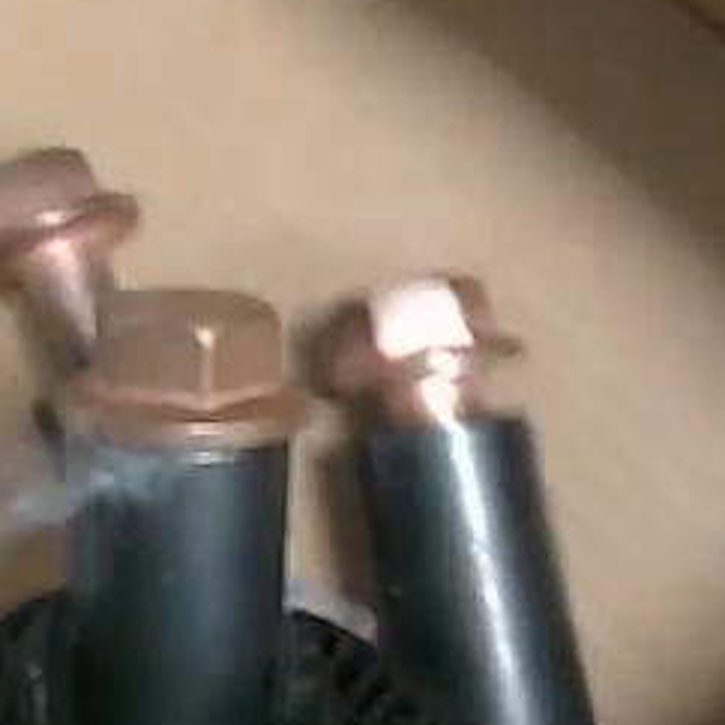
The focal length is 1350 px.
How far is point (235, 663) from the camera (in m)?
0.115
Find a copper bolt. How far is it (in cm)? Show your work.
Location: (193, 369)
Endpoints: (94, 366), (286, 366)
Size in the image = 286 − 94 = 192 px
Real size ≈ 1.6 cm
Distance = focal length × real size / size in the image = 1350 × 1.6 / 192 = 11.2 cm
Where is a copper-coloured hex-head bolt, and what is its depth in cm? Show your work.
Location: (411, 349)
Endpoints: (419, 277), (419, 423)
Size in the image = 423 − 277 = 146 px
Real size ≈ 1.4 cm
Distance = focal length × real size / size in the image = 1350 × 1.4 / 146 = 12.9 cm
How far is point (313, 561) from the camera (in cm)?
14.8
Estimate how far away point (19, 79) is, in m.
0.167
